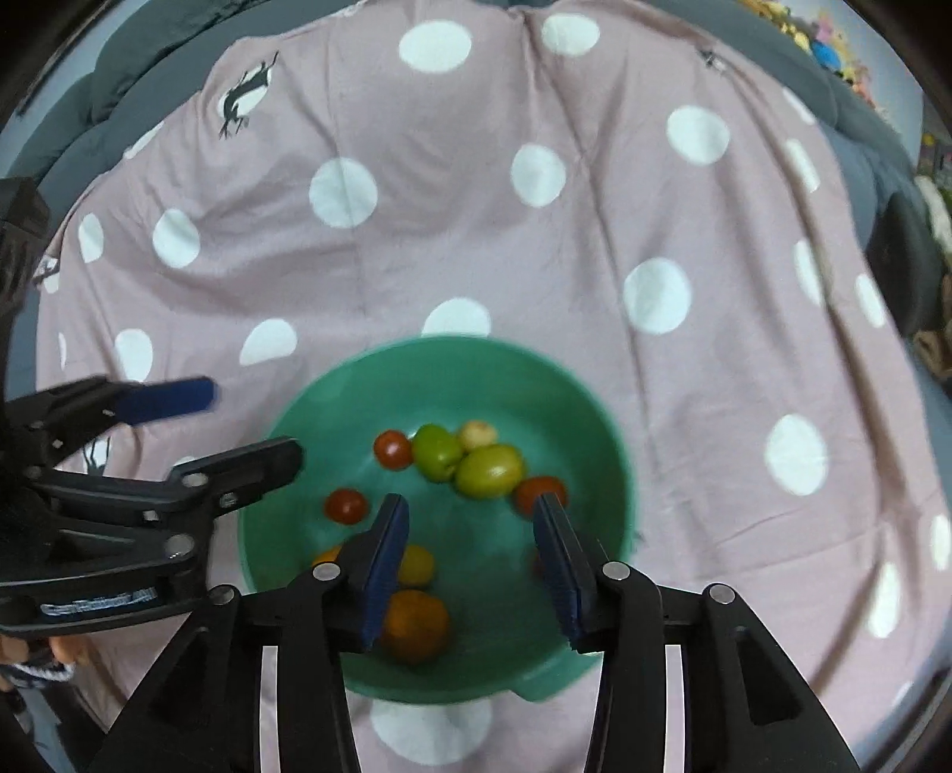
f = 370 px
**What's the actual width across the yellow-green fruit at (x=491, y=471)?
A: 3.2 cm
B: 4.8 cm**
A

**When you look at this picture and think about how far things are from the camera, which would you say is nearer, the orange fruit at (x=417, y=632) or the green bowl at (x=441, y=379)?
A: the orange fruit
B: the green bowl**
A

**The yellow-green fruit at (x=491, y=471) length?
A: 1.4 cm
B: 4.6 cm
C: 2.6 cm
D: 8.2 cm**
B

